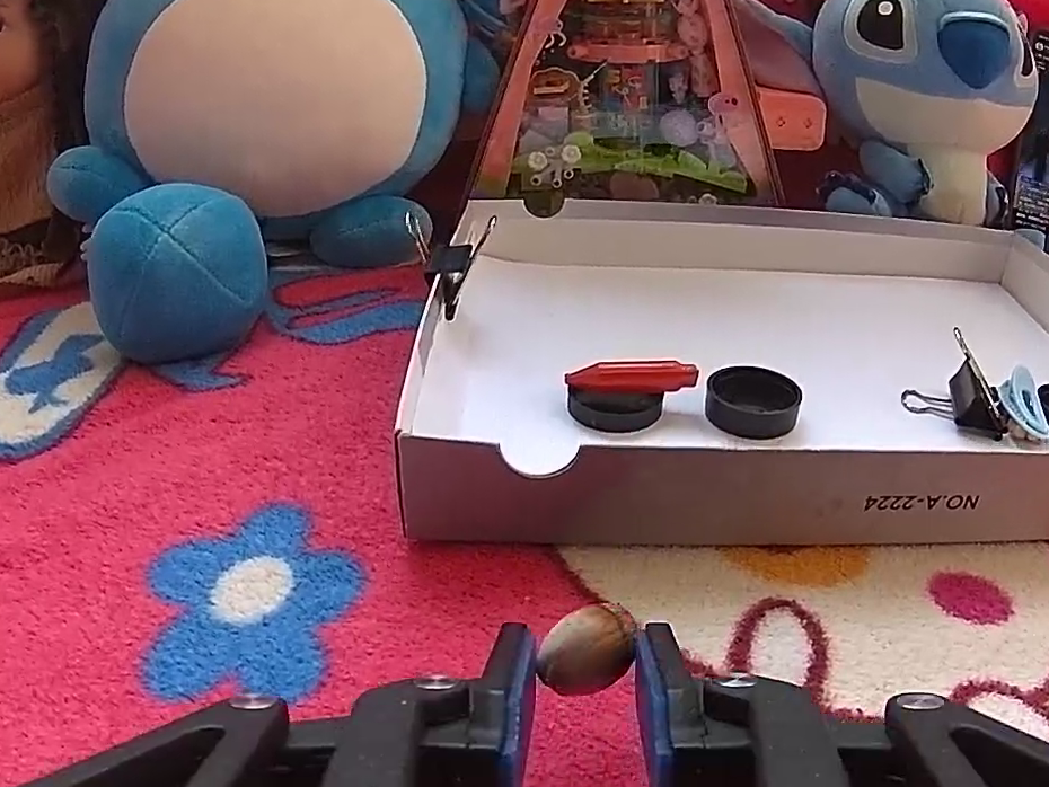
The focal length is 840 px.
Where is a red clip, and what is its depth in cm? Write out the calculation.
Position in the image: (648, 379)
Opposite edges: (565, 377), (698, 377)
Span in the image = 698 − 565 = 133 px
True span ≈ 4.7 cm
Distance = focal length × true span / span in the image = 840 × 4.7 / 133 = 29.7 cm
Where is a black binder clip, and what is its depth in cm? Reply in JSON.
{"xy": [447, 267], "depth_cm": 31.8}
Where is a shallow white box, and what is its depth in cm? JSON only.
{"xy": [848, 302], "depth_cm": 39.9}
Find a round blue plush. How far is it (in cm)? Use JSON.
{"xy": [177, 262], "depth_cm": 29.5}
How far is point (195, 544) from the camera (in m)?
0.23
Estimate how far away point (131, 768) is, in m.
0.08
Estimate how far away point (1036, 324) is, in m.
0.39
